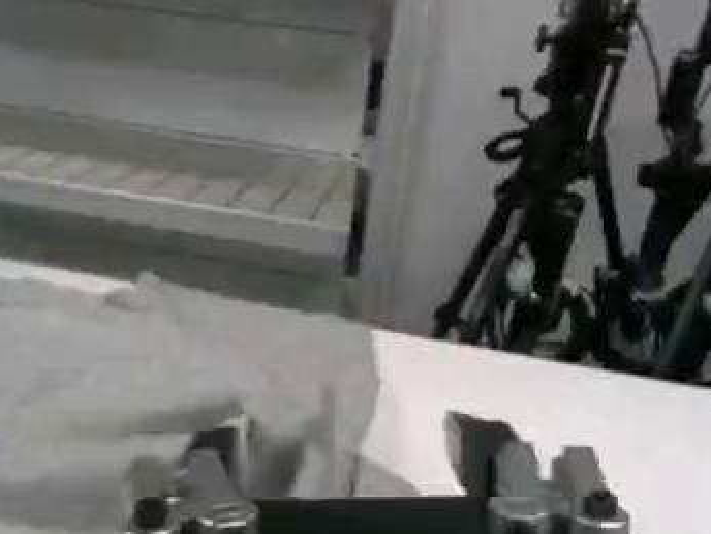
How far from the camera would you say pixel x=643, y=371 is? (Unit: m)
Roughly 1.011 m.
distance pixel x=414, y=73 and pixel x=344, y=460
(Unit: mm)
About 925 mm, straight-line.
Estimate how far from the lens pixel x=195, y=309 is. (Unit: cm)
48.3 cm.
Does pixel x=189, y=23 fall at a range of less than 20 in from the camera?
No
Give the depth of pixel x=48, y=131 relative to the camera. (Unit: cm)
Roughly 117.7 cm.
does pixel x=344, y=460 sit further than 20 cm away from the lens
Yes
